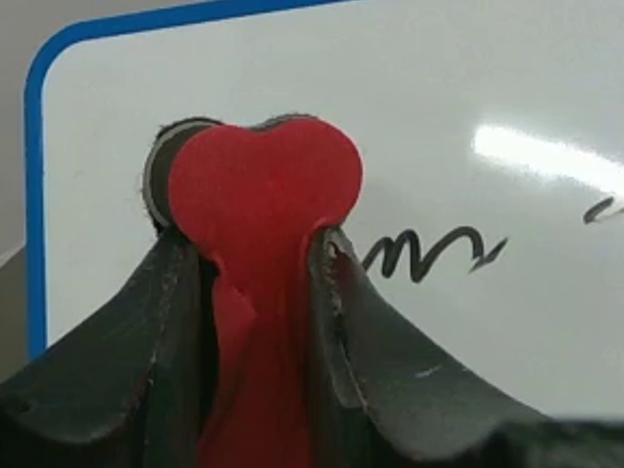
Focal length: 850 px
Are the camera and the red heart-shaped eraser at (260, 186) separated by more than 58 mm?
yes
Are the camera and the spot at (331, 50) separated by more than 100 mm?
yes
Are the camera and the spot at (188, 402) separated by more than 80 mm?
yes
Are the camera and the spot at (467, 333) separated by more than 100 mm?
yes
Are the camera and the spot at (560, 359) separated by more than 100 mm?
yes
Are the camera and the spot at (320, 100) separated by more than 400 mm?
no
